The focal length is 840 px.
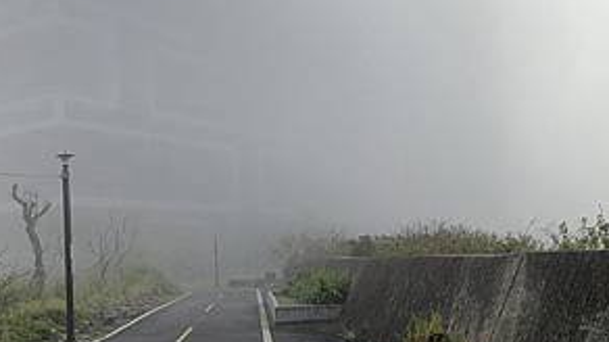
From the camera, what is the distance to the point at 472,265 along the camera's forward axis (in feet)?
37.2

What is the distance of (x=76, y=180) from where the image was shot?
75.3 meters

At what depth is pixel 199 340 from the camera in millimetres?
19543

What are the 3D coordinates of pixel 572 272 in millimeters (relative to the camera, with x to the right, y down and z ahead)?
(2345, 898, 7666)

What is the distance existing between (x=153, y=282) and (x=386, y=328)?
126 ft

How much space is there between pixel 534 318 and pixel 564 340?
92 cm

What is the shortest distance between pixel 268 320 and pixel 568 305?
17.8 metres

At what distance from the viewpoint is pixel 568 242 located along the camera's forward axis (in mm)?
11079

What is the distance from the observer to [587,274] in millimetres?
7302

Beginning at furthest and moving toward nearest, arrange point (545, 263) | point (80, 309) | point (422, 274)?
point (80, 309) → point (422, 274) → point (545, 263)

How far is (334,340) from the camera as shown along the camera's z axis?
18.1 metres

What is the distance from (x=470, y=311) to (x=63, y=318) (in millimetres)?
16738

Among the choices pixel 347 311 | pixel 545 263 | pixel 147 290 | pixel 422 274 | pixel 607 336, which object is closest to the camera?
pixel 607 336

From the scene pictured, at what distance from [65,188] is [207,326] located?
631cm

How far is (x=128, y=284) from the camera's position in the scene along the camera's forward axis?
4608cm

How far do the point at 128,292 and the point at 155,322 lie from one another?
16037mm

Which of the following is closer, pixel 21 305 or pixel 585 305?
pixel 585 305

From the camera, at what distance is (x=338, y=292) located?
23815 millimetres

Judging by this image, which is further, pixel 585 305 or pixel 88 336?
pixel 88 336

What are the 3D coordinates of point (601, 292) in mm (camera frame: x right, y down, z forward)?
(2301, 957, 6800)

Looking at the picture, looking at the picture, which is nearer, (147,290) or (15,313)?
(15,313)

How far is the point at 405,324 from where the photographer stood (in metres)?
13.8

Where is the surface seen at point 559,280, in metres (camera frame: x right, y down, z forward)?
(2.32, 1.01, 7.93)
